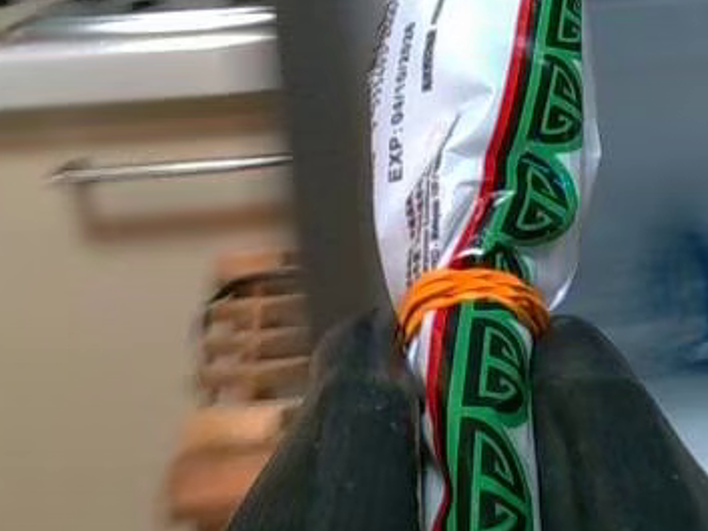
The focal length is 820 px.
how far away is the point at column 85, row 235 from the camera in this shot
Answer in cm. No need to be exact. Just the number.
63

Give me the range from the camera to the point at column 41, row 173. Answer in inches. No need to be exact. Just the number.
24

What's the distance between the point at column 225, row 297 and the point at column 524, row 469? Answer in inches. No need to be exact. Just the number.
21

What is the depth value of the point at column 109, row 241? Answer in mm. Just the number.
629

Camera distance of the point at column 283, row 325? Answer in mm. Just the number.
550

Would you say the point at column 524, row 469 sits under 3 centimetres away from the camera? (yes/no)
No.

